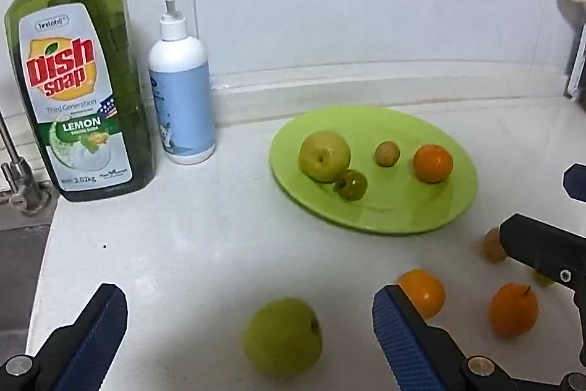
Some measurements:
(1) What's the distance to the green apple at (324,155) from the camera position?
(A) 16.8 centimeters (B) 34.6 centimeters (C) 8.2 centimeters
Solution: B
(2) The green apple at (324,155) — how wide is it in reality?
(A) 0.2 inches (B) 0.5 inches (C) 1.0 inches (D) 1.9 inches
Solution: D
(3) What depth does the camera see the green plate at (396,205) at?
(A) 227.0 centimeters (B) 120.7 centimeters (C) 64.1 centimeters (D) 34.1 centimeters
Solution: D
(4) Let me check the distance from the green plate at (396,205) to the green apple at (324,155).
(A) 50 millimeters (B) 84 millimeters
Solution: B
